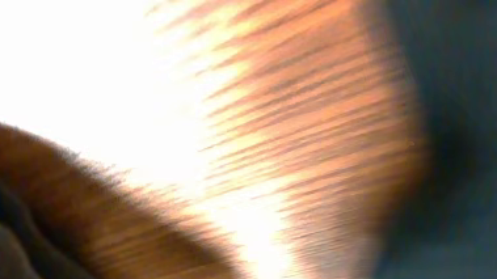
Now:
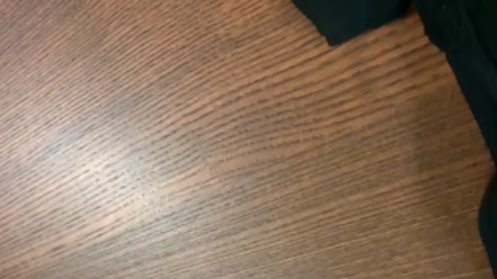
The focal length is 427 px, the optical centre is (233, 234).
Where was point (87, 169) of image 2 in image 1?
out of view
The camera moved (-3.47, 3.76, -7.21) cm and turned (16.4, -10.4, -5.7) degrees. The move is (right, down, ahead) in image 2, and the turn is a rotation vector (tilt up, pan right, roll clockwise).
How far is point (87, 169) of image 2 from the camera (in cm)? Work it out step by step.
Match in image 1: out of view, so can't triangulate
Depth ≈ 21.6 cm
